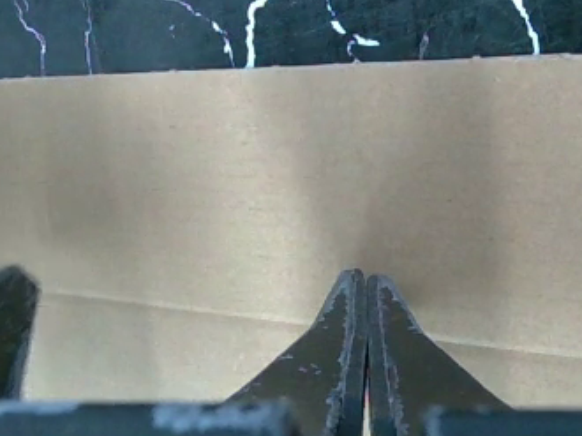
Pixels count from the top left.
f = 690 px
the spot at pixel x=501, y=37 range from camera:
5 in
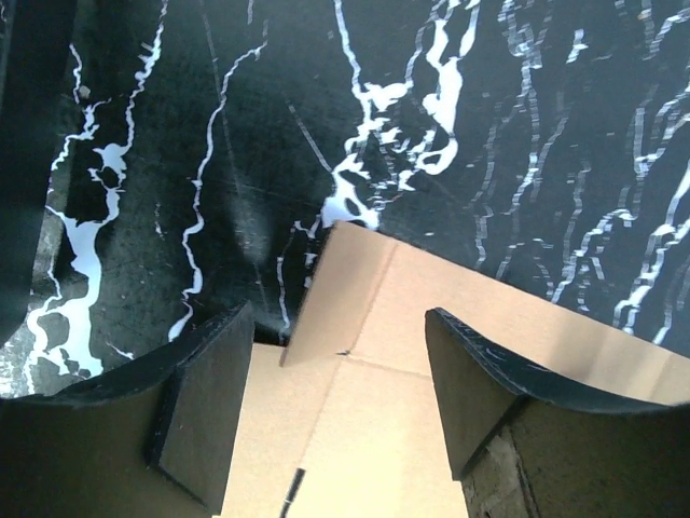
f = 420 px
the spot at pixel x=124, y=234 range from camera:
6 in
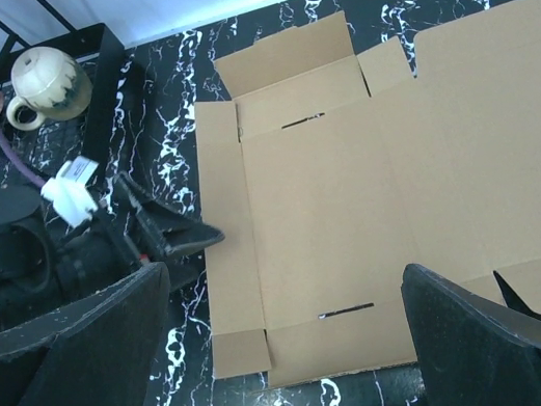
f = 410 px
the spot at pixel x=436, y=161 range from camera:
18 in
